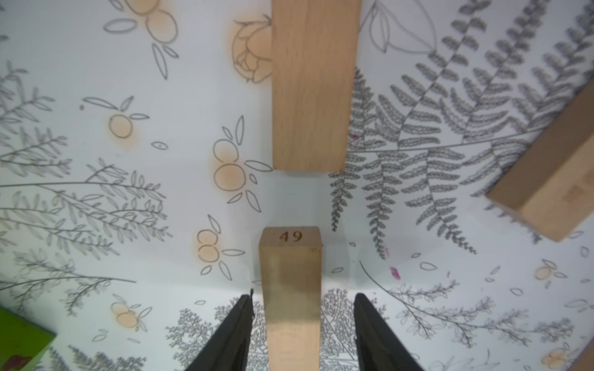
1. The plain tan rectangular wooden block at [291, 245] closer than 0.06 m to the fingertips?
Yes.
